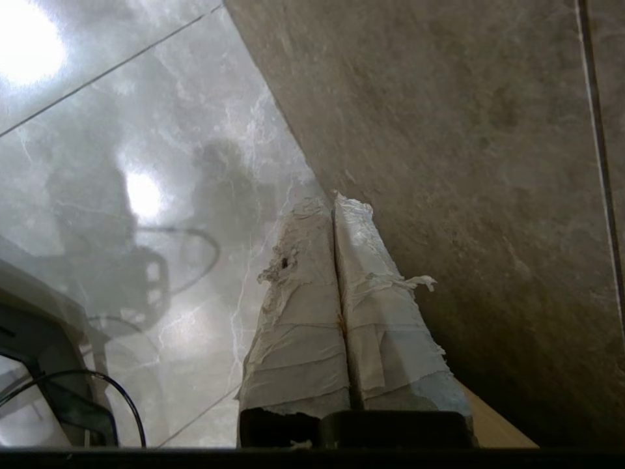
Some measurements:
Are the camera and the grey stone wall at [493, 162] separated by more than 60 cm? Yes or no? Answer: No.
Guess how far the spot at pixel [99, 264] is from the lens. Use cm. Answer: The depth is 65.0 cm.
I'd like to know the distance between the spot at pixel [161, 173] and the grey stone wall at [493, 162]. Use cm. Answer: Roughly 49.1 cm in a straight line.
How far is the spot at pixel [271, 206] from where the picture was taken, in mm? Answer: The spot at pixel [271, 206] sits about 755 mm away.
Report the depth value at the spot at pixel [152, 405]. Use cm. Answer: Looks like 78.0 cm.
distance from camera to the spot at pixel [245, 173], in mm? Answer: Maybe 711 mm.
